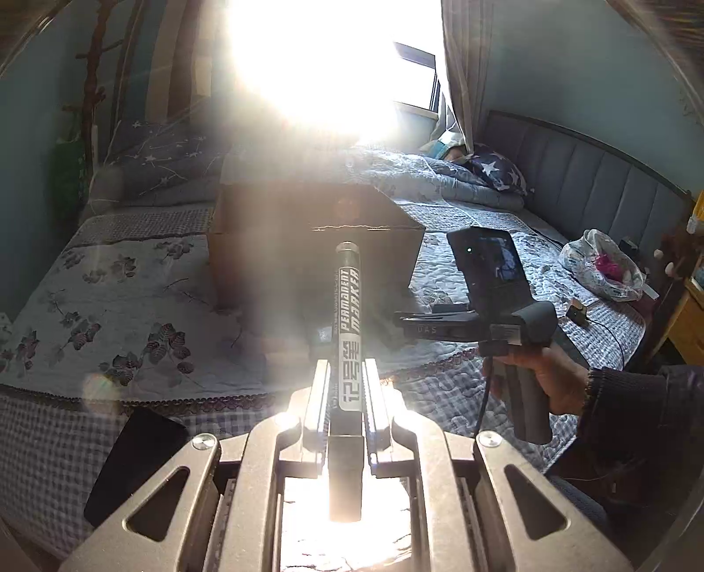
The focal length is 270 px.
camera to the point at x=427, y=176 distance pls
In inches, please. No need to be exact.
roughly 40 in

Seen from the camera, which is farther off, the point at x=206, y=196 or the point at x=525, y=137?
the point at x=525, y=137

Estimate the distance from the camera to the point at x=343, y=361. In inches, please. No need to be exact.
roughly 5 in

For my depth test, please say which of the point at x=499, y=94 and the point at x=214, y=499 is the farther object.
the point at x=499, y=94

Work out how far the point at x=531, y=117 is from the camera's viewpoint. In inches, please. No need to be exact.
roughly 43 in

